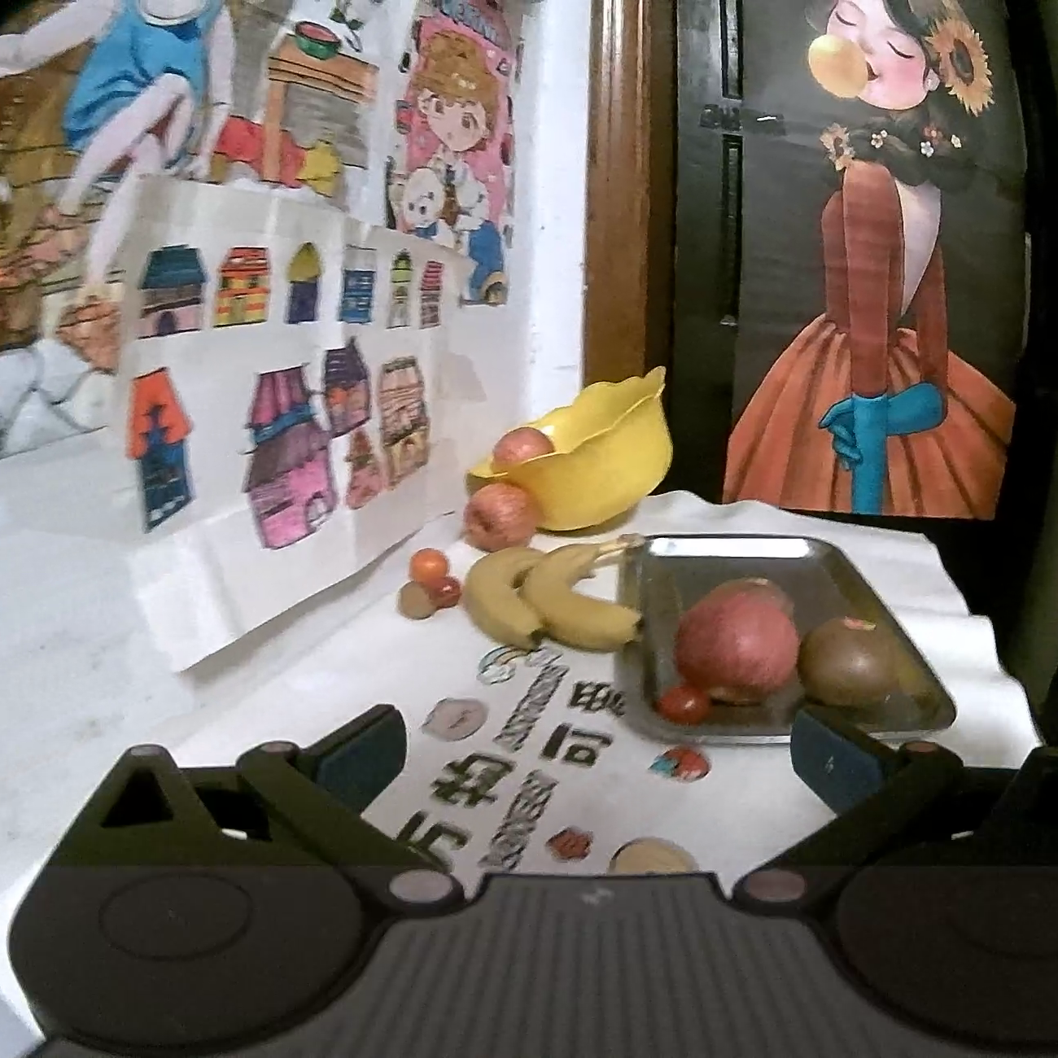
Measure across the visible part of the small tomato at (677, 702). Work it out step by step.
Real size: about 2.8 cm
Edges: (662, 694), (706, 717)
Size in the image = sqrt((706 - 662)^2 + (717 - 694)^2) = 50 px
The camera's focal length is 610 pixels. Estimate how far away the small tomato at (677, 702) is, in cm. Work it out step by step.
Distance from the camera = focal length * real size / size in the image = 610 * 2.8 / 50 = 34.2 cm
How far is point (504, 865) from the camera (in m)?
0.23
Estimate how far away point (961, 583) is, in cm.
108.8
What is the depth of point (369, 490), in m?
0.43
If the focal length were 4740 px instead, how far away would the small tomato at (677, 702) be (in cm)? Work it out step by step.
Distance from the camera = focal length * real size / size in the image = 4740 * 2.8 / 50 = 265.4 cm
